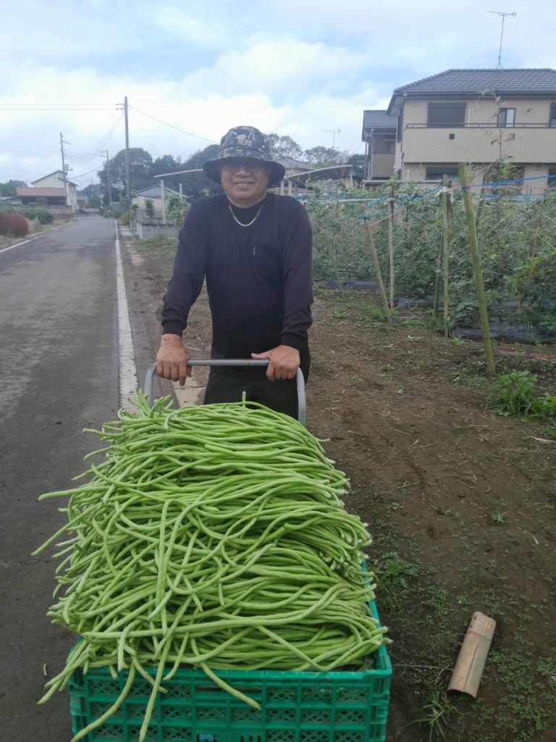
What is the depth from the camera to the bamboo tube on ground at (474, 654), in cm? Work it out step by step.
Edges: (483, 613), (461, 693)
Actual size across the line of sight: about 35.3 cm
Size in the image = sqrt((483 - 461)^2 + (693 - 613)^2) = 83 px
Focal length: about 600 px
Depth = focal length * actual size / size in the image = 600 * 35.3 / 83 = 255.2 cm
